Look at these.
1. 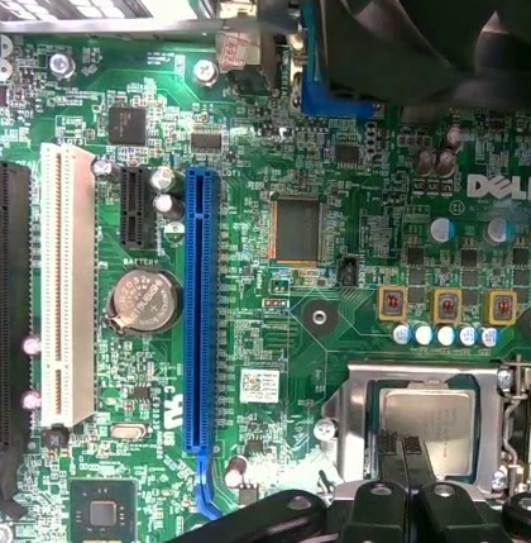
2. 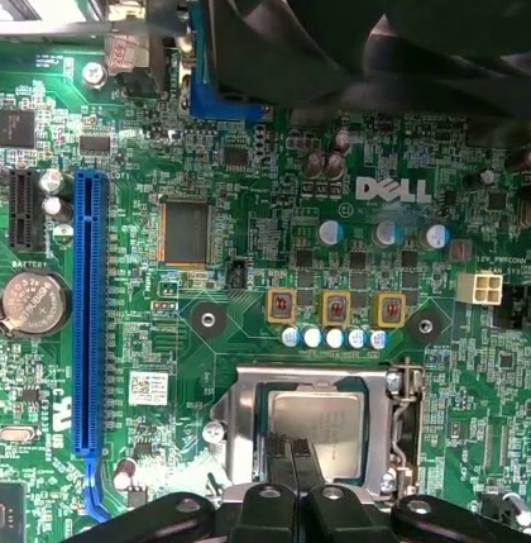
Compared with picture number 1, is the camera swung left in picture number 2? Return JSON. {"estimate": "no"}
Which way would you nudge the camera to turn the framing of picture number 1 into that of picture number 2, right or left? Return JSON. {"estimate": "right"}
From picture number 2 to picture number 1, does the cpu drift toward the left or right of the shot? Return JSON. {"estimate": "right"}
